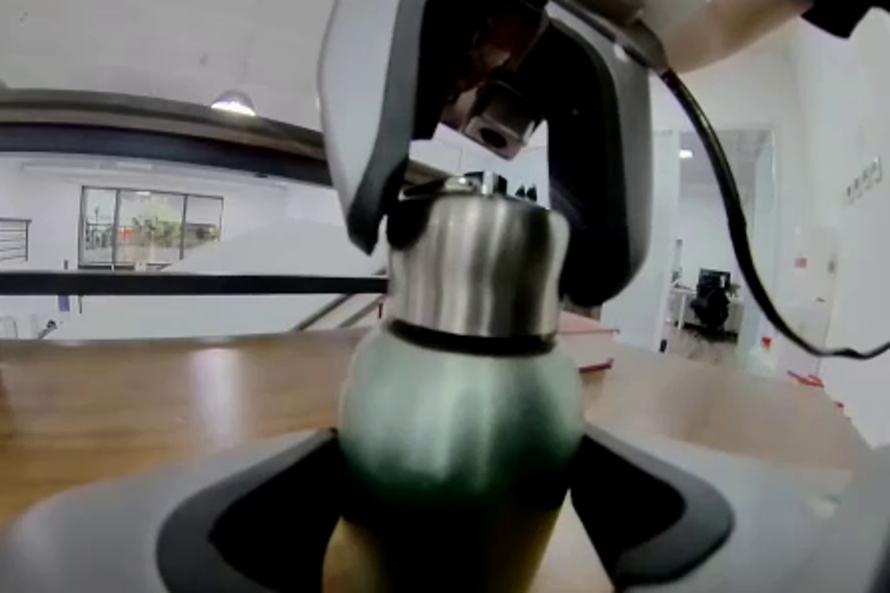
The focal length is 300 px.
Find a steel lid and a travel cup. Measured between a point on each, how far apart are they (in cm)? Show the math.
Steel lid: at (477, 256), depth: about 7.6 cm
Travel cup: at (461, 418), depth: about 7.5 cm
Difference in the image plane: about 4.3 cm
Depth difference = 7.6 - 7.5 = 0.1 cm
Straight-line distance = sqrt(difference in the image plane^2 + depth difference^2) = sqrt(4.3^2 + 0.1^2) = 4.3 cm
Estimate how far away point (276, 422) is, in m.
0.172
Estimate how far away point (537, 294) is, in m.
0.082
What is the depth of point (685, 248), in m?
4.195
